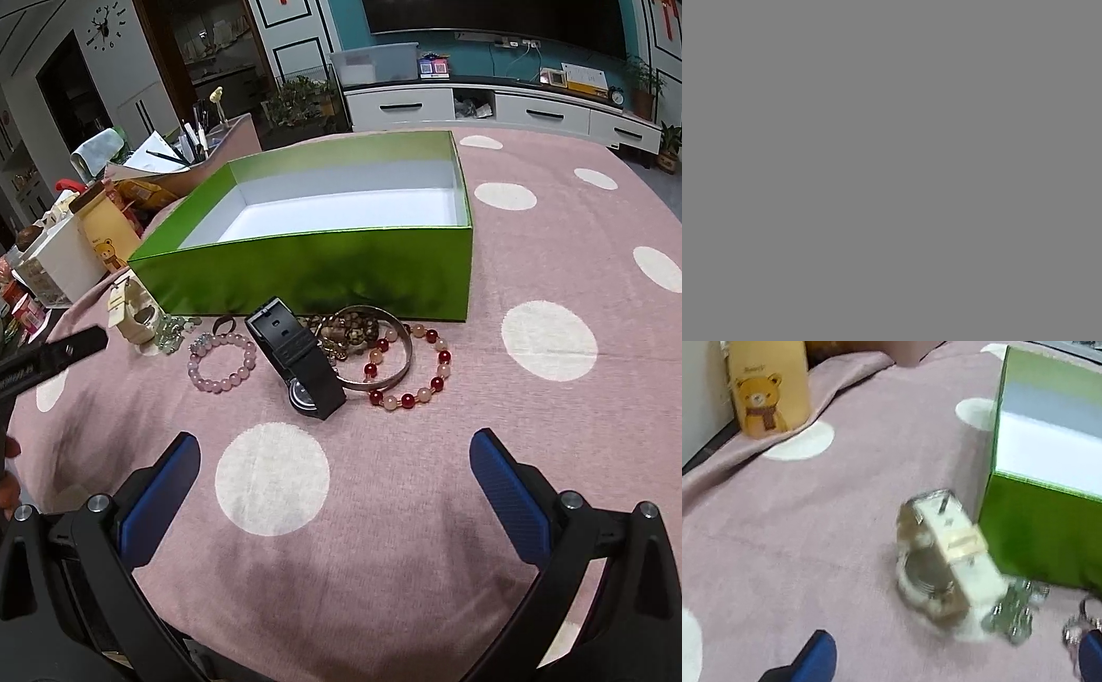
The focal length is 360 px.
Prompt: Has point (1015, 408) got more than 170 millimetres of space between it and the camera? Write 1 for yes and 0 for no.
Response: 1

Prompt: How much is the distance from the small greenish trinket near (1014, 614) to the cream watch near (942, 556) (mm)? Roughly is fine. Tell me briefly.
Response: Roughly 69 millimetres.

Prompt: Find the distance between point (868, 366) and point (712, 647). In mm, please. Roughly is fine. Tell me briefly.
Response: It's about 318 millimetres.

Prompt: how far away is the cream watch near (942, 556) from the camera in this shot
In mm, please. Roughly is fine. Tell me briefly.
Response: It's 152 millimetres away.

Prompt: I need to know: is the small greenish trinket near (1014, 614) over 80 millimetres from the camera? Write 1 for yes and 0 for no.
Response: 1

